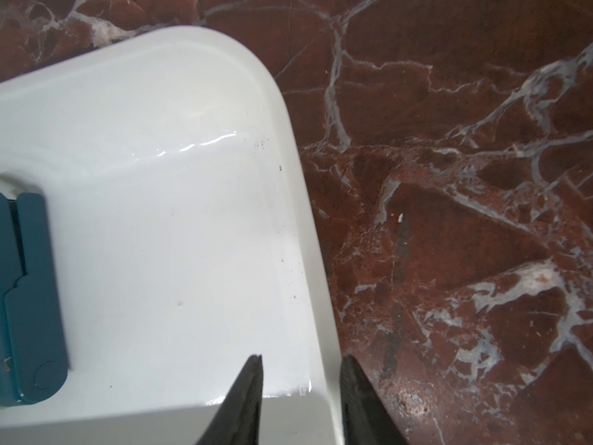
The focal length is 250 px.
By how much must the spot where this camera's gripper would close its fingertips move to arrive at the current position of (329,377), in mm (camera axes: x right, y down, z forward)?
(11, 3, -2)

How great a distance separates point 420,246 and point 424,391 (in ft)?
0.288

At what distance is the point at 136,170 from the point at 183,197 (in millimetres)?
42

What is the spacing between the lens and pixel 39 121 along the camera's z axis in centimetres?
14.5

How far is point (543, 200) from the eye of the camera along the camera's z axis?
0.492 feet

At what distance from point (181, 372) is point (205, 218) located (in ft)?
0.349

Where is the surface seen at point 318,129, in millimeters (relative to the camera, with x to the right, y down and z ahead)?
(15, -59, 171)

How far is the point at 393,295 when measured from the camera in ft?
0.536

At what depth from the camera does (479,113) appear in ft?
0.510

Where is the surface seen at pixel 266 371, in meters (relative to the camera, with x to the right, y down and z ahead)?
(-0.021, 0.097, 0.174)

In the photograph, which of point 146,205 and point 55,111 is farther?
point 146,205

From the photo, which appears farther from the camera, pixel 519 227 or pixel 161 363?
pixel 161 363

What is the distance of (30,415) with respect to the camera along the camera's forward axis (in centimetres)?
20.5

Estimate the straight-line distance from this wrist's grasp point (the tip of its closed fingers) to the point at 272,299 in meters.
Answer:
0.080

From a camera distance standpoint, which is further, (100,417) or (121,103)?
(100,417)

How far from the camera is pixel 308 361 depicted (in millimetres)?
170

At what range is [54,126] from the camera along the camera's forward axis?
0.493 feet

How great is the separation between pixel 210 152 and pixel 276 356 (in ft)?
0.464

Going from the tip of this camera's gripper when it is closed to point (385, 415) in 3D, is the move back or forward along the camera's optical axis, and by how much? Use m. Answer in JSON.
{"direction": "back", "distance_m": 0.029}

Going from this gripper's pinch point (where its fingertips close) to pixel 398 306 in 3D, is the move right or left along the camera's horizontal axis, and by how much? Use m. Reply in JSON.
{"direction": "right", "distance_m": 0.065}

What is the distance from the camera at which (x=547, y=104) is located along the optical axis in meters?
0.150

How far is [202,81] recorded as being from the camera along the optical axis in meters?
0.135

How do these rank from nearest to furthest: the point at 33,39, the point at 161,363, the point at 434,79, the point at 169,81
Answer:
the point at 169,81, the point at 434,79, the point at 161,363, the point at 33,39

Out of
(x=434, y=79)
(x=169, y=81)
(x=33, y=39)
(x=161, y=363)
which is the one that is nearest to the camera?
(x=169, y=81)

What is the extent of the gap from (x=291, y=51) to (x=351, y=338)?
0.618 ft

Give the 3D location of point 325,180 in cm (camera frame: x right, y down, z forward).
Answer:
(2.0, -2.7, 17.0)

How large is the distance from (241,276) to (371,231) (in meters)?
0.094
